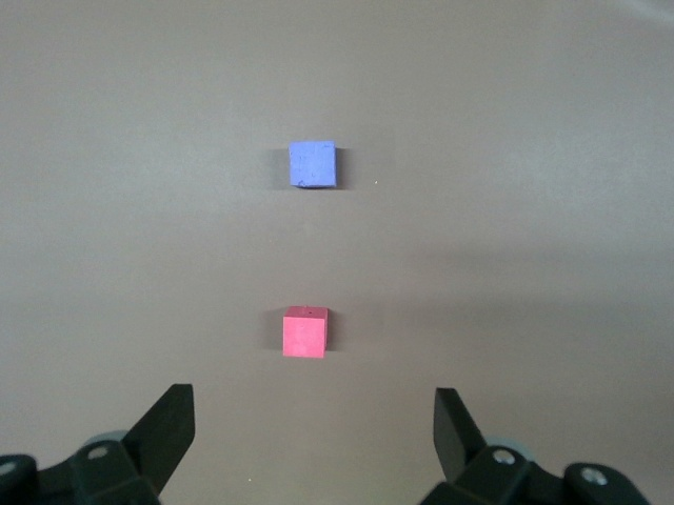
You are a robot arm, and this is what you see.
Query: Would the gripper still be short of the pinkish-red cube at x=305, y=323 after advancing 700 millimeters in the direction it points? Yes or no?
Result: No
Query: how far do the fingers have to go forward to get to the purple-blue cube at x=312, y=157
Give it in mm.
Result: 405
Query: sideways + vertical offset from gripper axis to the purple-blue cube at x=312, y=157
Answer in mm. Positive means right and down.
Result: -28, -163
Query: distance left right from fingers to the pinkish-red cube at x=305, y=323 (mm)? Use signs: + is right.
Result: -40
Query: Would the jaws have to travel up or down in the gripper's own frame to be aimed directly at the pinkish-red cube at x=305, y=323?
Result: down
